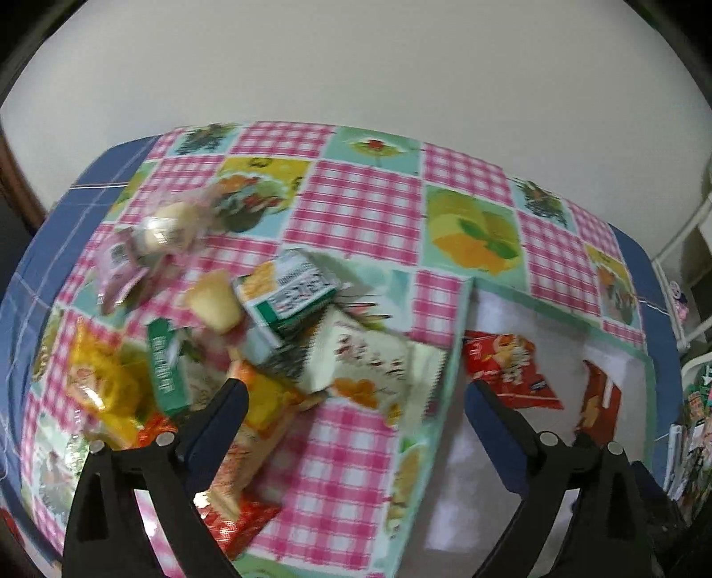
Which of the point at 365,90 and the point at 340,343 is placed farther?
the point at 365,90

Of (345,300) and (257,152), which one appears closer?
(345,300)

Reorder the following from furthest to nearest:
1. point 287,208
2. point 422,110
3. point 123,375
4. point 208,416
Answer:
1. point 422,110
2. point 287,208
3. point 123,375
4. point 208,416

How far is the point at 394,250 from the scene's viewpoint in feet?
0.79

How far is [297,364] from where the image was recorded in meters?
0.19

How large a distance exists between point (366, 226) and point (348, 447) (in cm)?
18.9

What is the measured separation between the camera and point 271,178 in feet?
0.89

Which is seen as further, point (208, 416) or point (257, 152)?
point (257, 152)

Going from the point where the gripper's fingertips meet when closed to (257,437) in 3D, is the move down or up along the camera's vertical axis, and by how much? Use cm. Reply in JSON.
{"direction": "down", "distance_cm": 3.9}

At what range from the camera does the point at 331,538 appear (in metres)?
0.13

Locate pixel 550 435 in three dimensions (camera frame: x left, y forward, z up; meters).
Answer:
(-0.064, 0.065, -0.043)

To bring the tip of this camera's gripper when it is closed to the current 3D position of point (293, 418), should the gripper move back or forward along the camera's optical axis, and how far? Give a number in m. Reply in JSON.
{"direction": "forward", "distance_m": 0.037}

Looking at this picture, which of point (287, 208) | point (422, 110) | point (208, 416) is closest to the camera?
point (208, 416)

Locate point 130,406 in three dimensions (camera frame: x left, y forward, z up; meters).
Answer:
(0.165, 0.141, -0.074)

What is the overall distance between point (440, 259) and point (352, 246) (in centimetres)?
8.1

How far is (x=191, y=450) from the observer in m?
0.06

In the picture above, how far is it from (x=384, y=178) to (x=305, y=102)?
17.1 cm

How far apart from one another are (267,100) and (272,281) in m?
0.30

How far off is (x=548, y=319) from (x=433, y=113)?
0.29m

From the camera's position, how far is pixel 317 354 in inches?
7.18

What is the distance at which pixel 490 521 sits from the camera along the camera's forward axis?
0.450 ft

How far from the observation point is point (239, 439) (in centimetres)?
12.8

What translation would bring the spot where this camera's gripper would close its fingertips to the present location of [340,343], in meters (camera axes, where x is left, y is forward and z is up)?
(0.009, 0.050, 0.010)

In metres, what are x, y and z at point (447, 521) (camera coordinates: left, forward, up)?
(-0.065, 0.140, -0.151)

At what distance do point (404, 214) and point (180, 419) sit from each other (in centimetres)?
25.6

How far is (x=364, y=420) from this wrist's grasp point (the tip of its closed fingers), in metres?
0.06

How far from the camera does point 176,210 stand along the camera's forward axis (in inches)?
7.65
